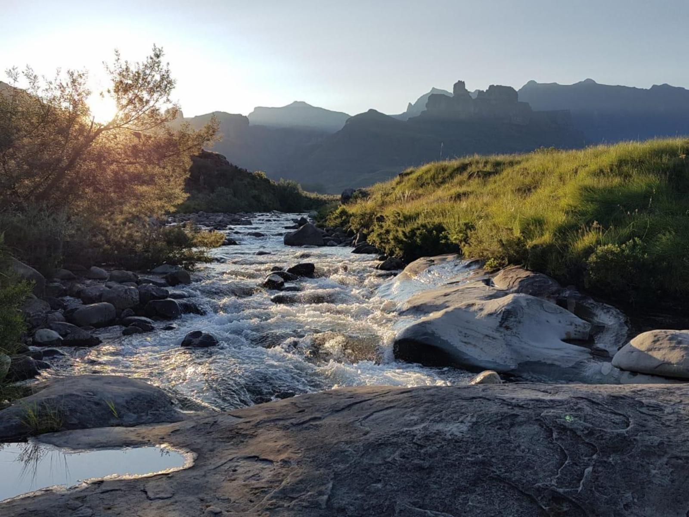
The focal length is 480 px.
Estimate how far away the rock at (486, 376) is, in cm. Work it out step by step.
Endpoints: (470, 381), (502, 380)
Real span ~ 35.6 cm
Span in the image = sqrt((502 - 470)**2 + (381 - 380)**2) = 32 px
Distance from the camera = focal length * real span / span in the image = 480 * 35.6 / 32 = 534.0 cm
